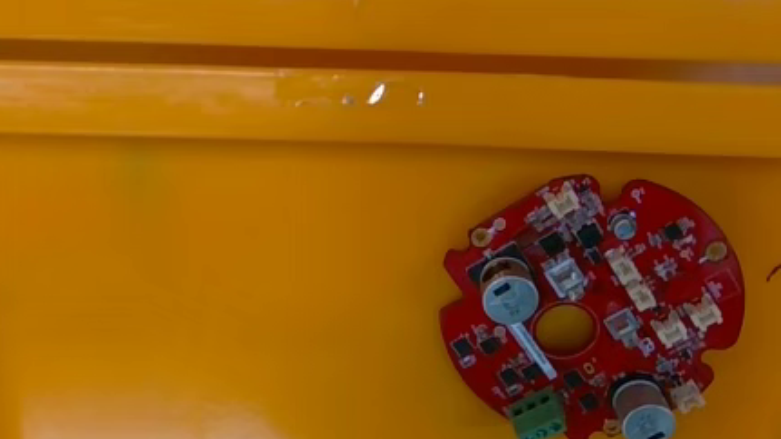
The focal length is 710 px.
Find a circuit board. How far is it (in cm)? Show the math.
Position in the image: (655, 283)
Endpoints: (445, 346), (738, 261)
Apparent span = sqrt((738 - 445)^2 + (346 - 261)^2) = 305 px
Real span ≈ 9.2 cm
Distance from the camera = focal length * real span / apparent span = 710 * 9.2 / 305 = 21.4 cm
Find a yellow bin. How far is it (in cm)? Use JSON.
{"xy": [202, 89], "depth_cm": 14.7}
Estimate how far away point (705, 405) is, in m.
0.245
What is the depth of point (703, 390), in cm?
24.3
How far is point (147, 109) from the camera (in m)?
0.149
